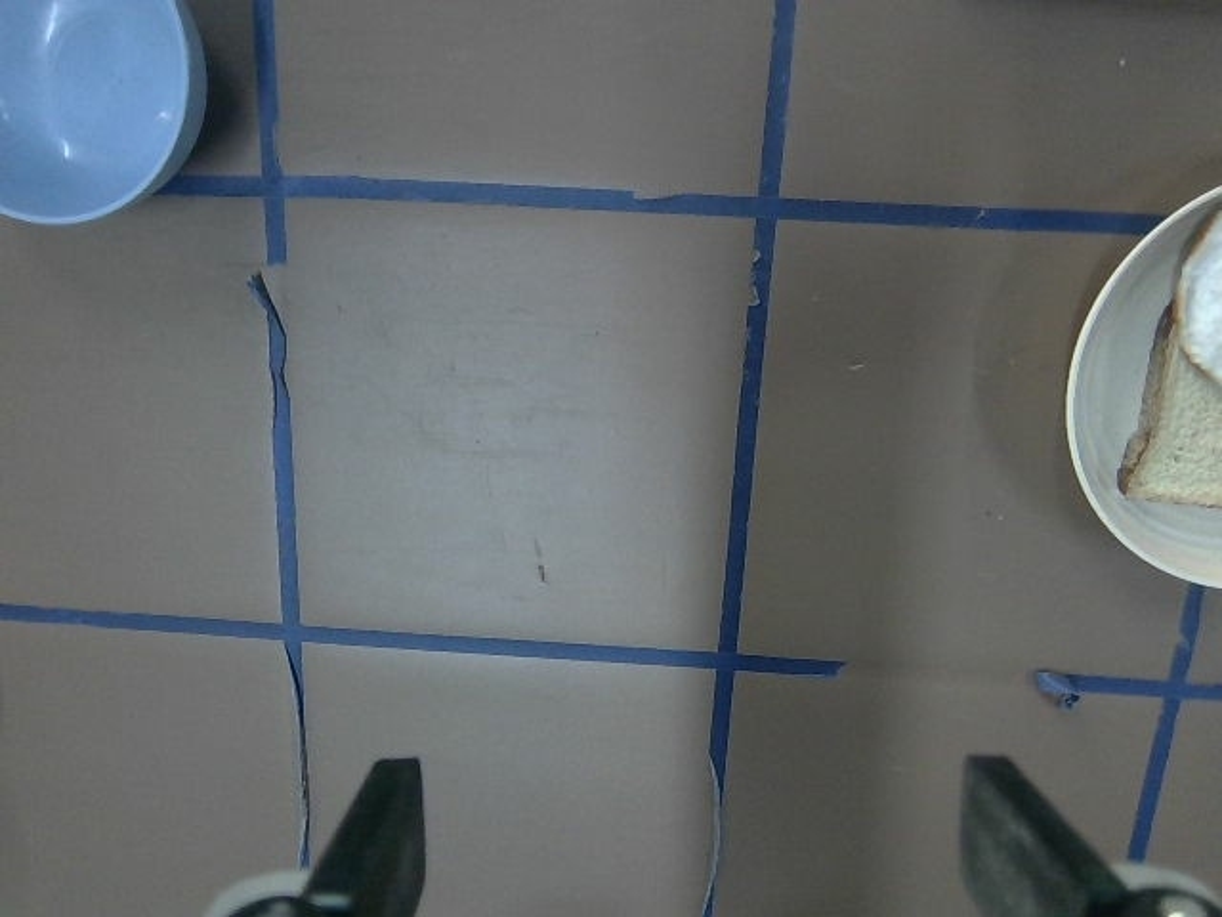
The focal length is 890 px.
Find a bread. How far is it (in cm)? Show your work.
Location: (1173, 453)
Endpoints: (1170, 306), (1170, 501)
Apparent size = 501 - 306 = 195 px
Actual size ≈ 9.3 cm
Distance from the camera = focal length · actual size / apparent size = 890 · 9.3 / 195 = 42.4 cm
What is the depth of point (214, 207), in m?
0.431
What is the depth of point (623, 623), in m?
0.477
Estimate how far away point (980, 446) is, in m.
0.444
